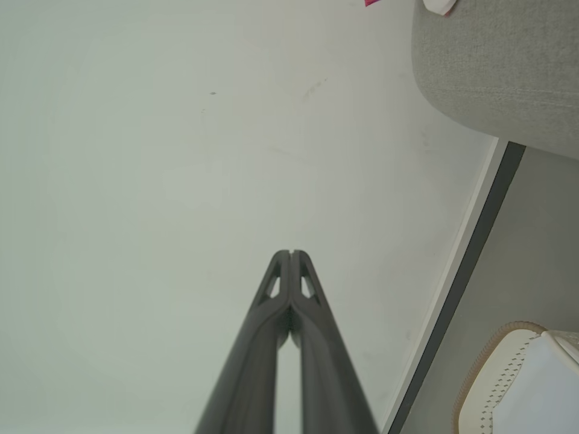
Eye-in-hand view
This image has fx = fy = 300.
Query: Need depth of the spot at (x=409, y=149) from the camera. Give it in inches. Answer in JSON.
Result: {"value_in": 22}
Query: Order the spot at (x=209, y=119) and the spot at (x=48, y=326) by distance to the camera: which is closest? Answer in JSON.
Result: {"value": "spot at (x=209, y=119)"}
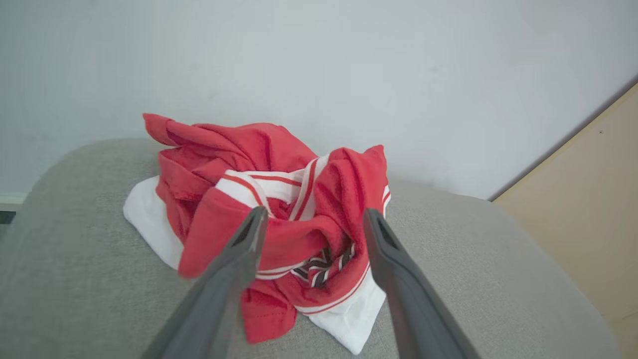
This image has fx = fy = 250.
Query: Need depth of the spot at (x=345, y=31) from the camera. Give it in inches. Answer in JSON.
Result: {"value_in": 14}
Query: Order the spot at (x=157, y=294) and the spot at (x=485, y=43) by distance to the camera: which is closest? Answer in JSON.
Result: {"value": "spot at (x=157, y=294)"}
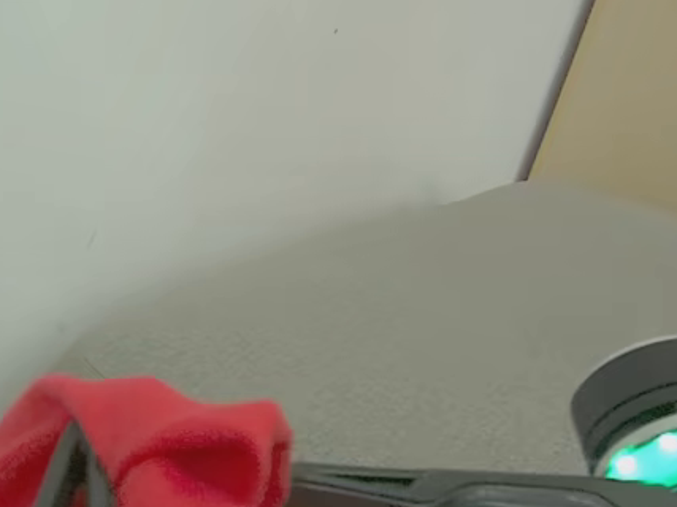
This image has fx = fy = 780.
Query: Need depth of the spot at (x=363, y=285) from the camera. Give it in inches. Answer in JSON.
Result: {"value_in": 34}
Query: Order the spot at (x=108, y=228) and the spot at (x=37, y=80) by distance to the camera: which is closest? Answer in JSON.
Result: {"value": "spot at (x=37, y=80)"}
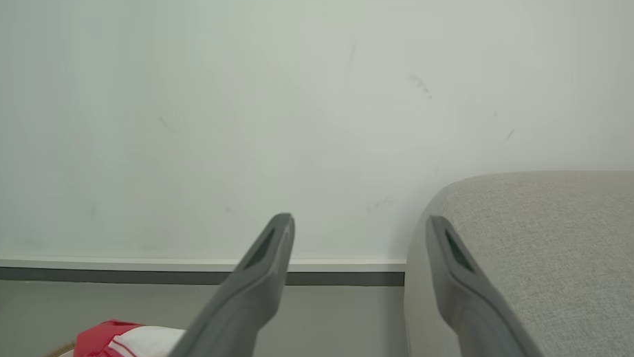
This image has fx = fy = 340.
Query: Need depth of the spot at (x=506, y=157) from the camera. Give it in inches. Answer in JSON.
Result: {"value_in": 22}
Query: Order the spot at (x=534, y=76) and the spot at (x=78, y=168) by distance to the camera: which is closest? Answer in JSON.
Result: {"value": "spot at (x=534, y=76)"}
